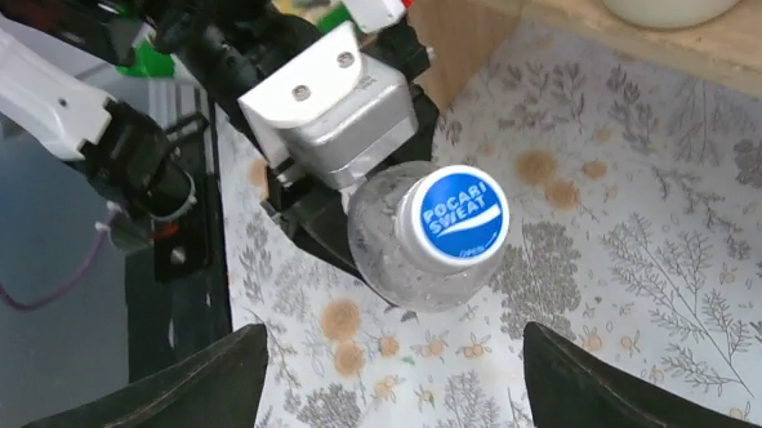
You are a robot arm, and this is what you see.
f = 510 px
In which horizontal direction in the image should the gripper be moved to line up with the cap near (454,213)? Answer: Right.
fingertips short of the bottle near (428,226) after moving the gripper 3 cm forward? (yes/no) Answer: No.
